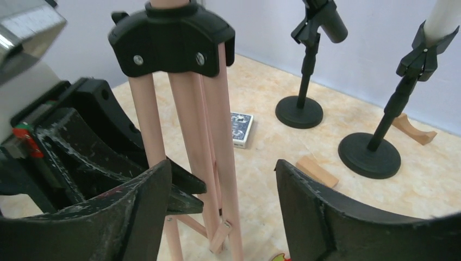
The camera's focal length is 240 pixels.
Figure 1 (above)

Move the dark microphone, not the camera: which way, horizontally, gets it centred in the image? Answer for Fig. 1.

left

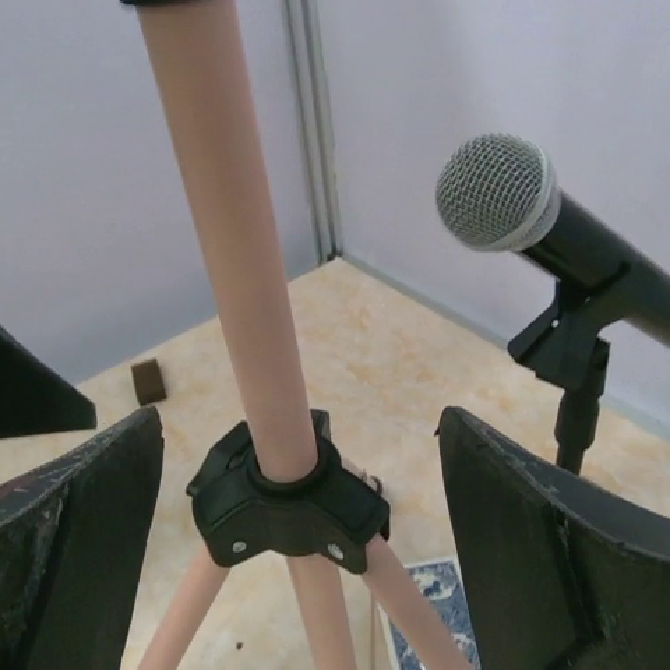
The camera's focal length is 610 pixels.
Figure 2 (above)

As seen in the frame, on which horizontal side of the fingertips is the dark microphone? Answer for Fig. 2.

right

